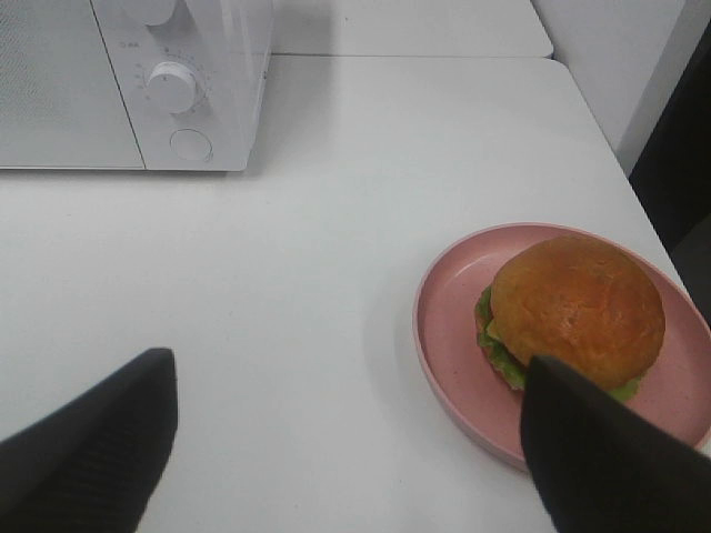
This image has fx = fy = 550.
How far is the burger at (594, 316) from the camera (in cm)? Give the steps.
Actual span ≈ 11.7 cm
Edges: (476, 305), (664, 324)
Apparent span = √((664 - 476)² + (324 - 305)²) = 189 px
Depth = focal length × actual span / apparent span = 550 × 11.7 / 189 = 34.0 cm
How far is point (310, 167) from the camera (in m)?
0.537
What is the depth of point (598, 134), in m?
0.569
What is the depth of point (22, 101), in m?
0.453
